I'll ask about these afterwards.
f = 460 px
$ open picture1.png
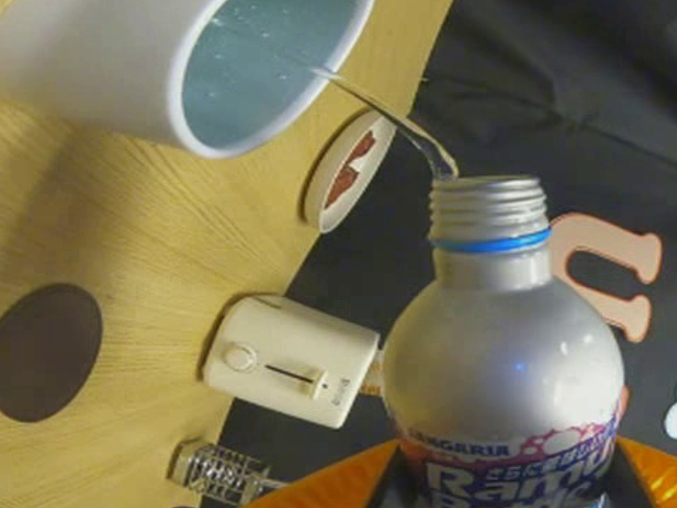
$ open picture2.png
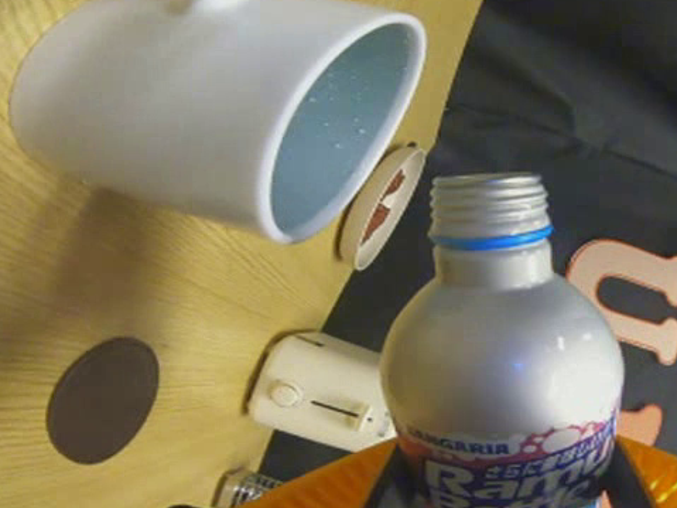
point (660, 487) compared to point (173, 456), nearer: Point (660, 487).
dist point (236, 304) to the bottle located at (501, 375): 0.28 m.
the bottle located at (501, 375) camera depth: 0.09 m.
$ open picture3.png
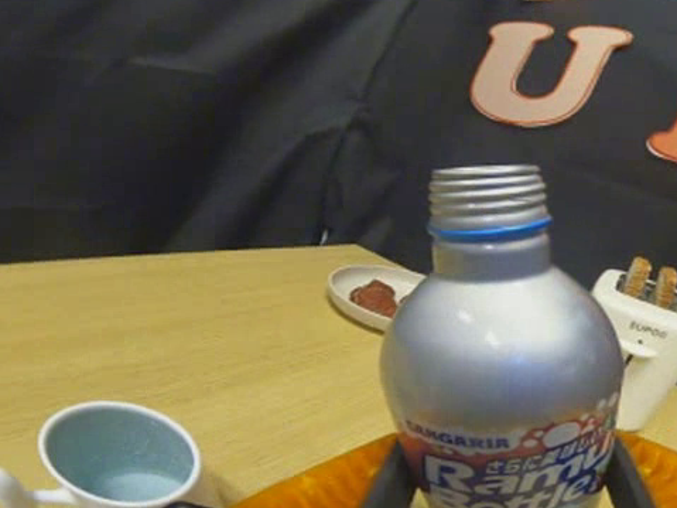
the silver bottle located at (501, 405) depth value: 0.09 m.
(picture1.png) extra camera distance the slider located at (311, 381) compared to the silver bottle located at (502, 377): 0.38 m.
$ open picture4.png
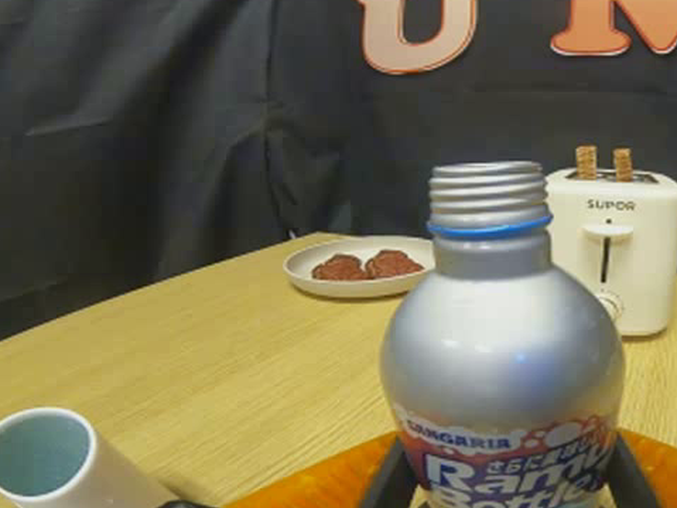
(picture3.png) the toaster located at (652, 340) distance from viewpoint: 0.35 m.
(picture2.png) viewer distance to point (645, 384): 0.65 m.
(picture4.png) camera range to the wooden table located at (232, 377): 0.36 m.
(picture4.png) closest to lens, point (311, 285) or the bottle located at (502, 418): The bottle located at (502, 418).
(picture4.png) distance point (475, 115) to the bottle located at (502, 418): 0.67 m.
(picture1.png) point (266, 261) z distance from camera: 0.53 m.
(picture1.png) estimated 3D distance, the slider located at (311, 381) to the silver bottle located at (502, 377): 0.40 m.
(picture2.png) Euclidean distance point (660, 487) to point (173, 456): 0.35 m.
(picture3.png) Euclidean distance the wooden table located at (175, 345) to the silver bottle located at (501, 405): 0.37 m.
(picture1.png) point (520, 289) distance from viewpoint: 0.10 m.
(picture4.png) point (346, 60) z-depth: 0.81 m.
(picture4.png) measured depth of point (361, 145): 0.85 m.
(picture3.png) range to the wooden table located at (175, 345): 0.41 m.
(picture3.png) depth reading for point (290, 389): 0.39 m.
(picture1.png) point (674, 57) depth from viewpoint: 0.53 m.
